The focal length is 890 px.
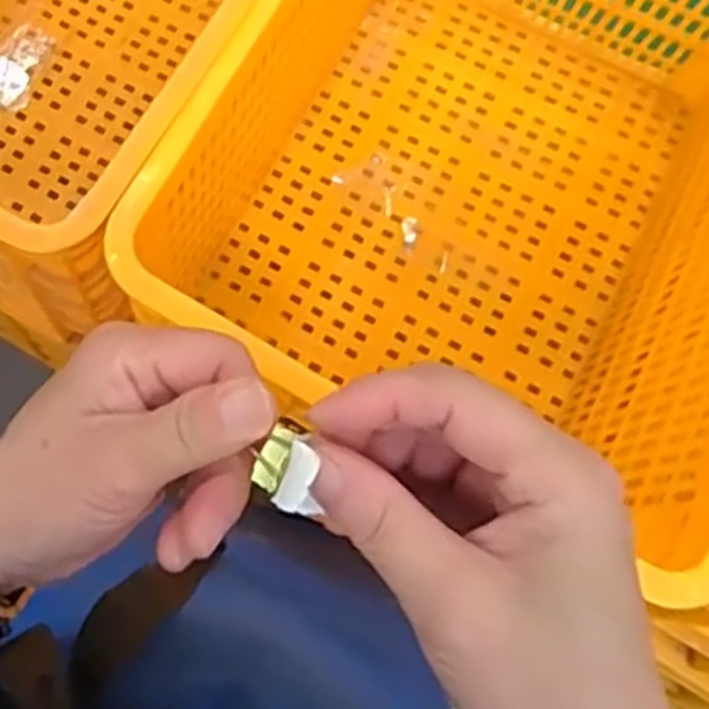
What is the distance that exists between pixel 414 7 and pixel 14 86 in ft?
1.58

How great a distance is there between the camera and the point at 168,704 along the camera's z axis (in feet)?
1.16

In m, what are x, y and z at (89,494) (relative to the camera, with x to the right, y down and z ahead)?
(-0.076, 0.039, 0.257)

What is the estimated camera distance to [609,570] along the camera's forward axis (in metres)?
0.24

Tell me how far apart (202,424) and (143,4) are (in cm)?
88.4

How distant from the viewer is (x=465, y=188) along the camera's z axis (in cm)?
99.9

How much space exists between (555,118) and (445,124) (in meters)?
0.12

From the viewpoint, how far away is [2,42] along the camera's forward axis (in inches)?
37.44

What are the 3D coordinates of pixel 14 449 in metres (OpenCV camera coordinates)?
(-0.102, 0.028, 0.265)

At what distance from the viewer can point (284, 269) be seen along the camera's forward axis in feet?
3.12

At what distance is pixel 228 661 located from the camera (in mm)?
392

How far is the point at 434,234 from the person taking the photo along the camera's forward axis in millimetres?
982

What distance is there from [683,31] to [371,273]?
41.6 cm

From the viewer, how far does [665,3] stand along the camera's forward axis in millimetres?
952

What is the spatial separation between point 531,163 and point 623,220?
0.11 meters

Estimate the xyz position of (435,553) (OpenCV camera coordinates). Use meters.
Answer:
(0.018, 0.047, 0.241)

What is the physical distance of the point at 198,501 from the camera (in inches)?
10.44
